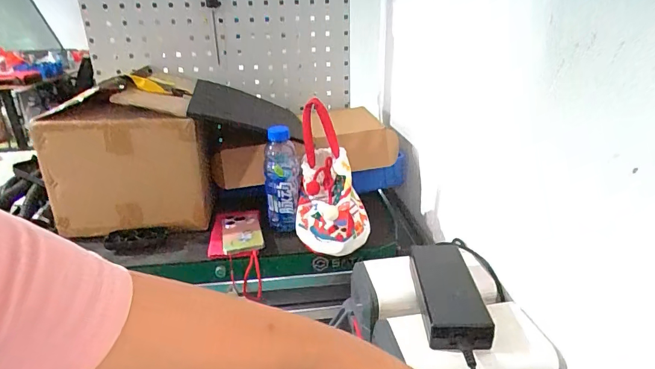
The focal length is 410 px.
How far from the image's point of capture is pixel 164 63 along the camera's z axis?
1.026 metres

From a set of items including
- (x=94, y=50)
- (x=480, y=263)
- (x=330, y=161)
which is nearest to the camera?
(x=480, y=263)

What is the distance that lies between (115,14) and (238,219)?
22.51 inches

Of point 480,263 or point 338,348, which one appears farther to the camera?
point 480,263

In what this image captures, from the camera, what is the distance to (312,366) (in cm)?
27.6

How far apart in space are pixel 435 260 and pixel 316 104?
33.8cm

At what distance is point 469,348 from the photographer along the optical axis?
467 mm

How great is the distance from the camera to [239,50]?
1.039 m

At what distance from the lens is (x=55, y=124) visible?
27.84 inches

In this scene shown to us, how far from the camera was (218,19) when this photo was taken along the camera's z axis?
97.5 centimetres

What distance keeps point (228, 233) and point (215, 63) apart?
48.2 cm

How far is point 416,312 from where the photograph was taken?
1.778ft

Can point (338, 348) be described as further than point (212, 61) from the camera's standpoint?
No

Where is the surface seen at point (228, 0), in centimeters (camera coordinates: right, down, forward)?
(-23.8, -44.1, 99.1)

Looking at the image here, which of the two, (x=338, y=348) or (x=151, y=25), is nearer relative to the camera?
(x=338, y=348)

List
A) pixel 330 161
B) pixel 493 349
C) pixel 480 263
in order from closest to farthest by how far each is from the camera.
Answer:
pixel 493 349 → pixel 480 263 → pixel 330 161

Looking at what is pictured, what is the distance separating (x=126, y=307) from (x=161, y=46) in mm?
924

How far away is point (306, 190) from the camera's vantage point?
77.7 cm

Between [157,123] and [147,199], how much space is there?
163 mm

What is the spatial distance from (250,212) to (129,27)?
551 millimetres

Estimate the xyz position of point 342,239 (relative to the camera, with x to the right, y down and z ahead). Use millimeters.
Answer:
(26, 96, 720)

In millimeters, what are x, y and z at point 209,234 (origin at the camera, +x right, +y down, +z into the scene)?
(-231, 98, 809)
